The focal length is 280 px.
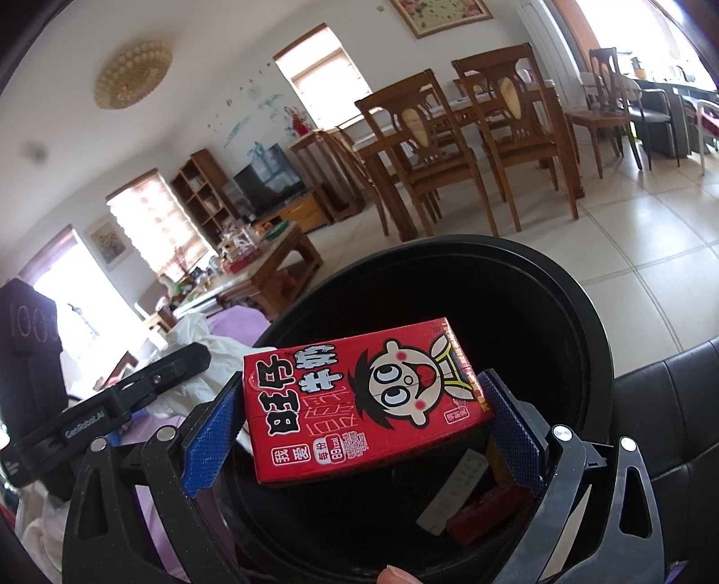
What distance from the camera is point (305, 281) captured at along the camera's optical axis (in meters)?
2.28

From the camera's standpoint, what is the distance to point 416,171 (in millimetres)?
1456

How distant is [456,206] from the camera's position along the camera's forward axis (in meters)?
2.05

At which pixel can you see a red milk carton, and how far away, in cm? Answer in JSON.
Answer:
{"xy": [355, 399], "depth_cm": 9.9}

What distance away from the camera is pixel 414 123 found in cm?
119.2

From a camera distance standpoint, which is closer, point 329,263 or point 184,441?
point 184,441

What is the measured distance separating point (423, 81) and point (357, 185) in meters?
2.42

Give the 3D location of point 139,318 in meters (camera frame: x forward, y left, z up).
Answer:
(2.944, 3.025, -0.243)

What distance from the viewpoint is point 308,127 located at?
9.067ft

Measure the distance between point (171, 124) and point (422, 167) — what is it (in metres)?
4.30

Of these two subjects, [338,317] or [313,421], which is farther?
[338,317]

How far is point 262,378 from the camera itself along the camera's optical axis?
0.10 m

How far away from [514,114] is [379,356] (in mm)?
1543

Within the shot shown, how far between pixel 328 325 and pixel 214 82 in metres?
4.54

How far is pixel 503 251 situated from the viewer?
19.3 cm

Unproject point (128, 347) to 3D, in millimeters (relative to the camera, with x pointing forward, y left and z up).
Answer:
(2697, 3055, -612)

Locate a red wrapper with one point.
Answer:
(485, 507)

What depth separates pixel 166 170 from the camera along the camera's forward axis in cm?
356.7

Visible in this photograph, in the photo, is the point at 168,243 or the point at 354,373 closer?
the point at 354,373
